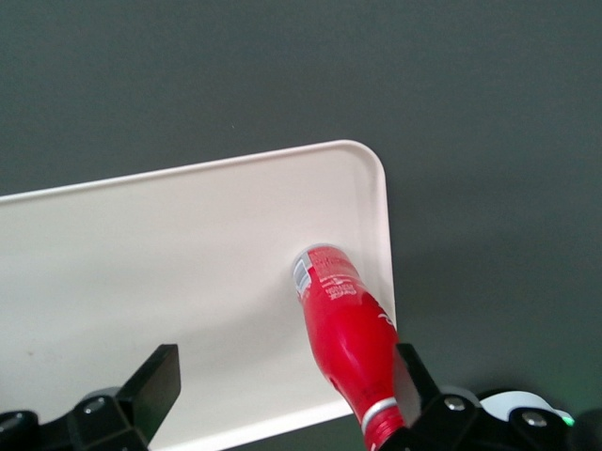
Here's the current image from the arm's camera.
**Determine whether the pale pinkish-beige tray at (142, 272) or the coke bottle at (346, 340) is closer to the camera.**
The coke bottle.

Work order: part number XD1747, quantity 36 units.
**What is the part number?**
The part number is XD1747.

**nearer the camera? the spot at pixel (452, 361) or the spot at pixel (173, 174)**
The spot at pixel (173, 174).

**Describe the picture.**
A red bottle lies across the edge of a pale tray on a dark grey-green surface, with a gripper's black fingers at the bottom.

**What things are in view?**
A red bottle, a pale tray, and black gripper fingers.

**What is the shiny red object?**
It is a bottle with a red wrapper and a red cap.

